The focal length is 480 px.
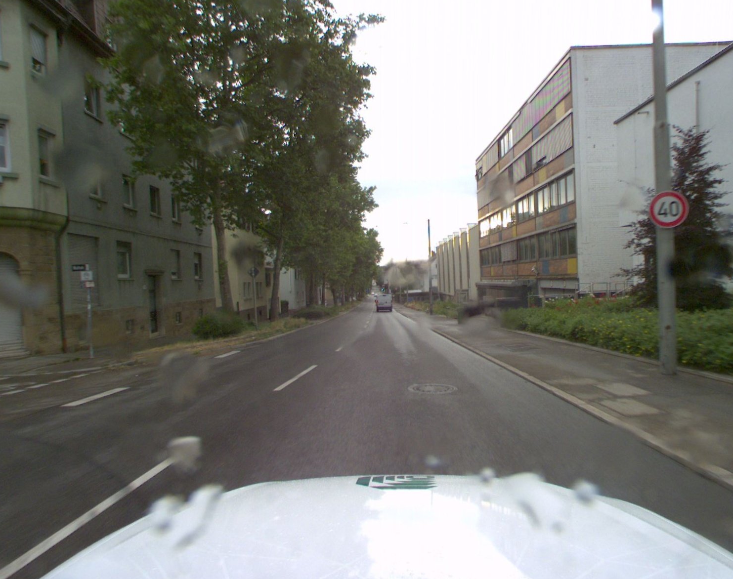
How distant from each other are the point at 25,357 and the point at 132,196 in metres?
9.59

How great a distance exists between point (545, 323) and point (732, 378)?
902 cm

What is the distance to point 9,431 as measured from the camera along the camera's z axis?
6.32 meters

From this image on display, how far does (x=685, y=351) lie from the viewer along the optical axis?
811 cm

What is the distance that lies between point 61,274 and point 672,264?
19.4 meters

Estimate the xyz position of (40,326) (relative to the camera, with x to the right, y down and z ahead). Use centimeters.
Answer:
(-1035, 117, 1588)

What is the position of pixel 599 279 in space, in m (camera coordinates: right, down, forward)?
(14.20, -0.57, 28.34)

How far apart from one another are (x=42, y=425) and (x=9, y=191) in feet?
37.0

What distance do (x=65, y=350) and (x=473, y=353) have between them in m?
13.9

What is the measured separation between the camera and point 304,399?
722cm

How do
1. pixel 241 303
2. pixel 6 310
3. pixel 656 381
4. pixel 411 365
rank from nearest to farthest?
pixel 656 381 → pixel 411 365 → pixel 6 310 → pixel 241 303

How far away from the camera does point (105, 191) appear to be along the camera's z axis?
20112 millimetres

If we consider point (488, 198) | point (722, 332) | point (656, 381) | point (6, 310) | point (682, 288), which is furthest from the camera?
point (488, 198)

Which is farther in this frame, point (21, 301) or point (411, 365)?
point (21, 301)

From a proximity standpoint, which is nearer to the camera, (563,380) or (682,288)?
(563,380)

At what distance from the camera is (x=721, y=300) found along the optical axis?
12.4 m

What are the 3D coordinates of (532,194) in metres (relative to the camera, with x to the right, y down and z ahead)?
(13.05, -7.28, 36.72)

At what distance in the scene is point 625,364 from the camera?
28.7 ft

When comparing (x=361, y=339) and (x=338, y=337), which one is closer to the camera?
(x=361, y=339)

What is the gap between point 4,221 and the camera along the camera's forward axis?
14965 millimetres

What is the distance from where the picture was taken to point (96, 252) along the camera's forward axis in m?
19.5

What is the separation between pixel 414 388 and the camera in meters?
7.83

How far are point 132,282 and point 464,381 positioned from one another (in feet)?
59.6
